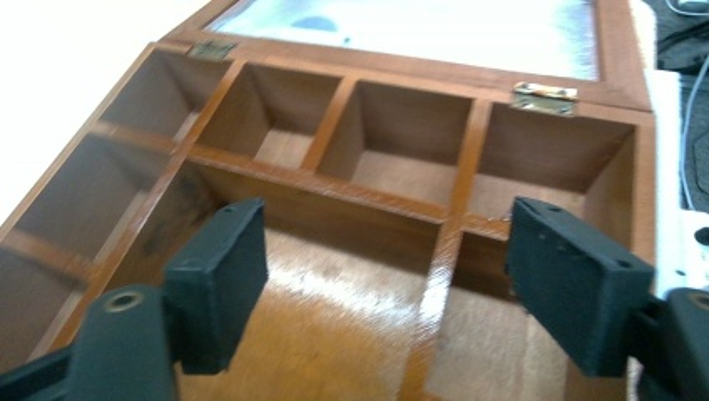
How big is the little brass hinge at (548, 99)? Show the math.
Physical size ≈ 2.6 cm
Endpoints: (513, 95), (576, 103)
Apparent size = √((576 - 513)² + (103 - 95)²) = 64 px
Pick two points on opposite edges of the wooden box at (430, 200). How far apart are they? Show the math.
Physical size ≈ 26.6 cm
Endpoints: (25, 200), (652, 200)
Apparent size = 652 - 25 = 627 px
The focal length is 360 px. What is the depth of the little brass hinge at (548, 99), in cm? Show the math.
Distance from the camera = focal length · physical size / apparent size = 360 · 2.6 / 64 = 14.6 cm
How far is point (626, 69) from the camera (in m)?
0.167
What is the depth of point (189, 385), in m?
0.168
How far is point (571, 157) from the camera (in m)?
0.170
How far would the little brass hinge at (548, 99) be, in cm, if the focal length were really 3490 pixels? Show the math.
Distance from the camera = focal length · physical size / apparent size = 3490 · 2.6 / 64 = 141.8 cm
